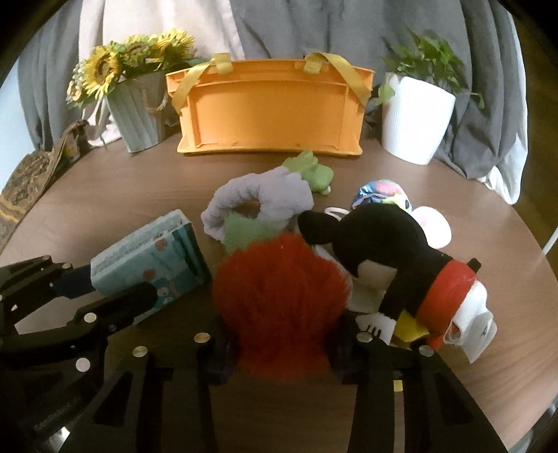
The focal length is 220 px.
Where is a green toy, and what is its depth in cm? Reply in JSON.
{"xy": [310, 171], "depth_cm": 20.3}
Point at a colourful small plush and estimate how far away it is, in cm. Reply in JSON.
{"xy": [380, 192], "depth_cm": 16.6}
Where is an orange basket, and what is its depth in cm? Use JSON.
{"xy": [272, 112], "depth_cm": 25.8}
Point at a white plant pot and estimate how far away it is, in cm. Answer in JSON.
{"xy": [415, 118], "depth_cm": 26.0}
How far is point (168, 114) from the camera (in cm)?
36.5
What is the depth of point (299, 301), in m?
0.076
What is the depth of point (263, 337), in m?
0.074
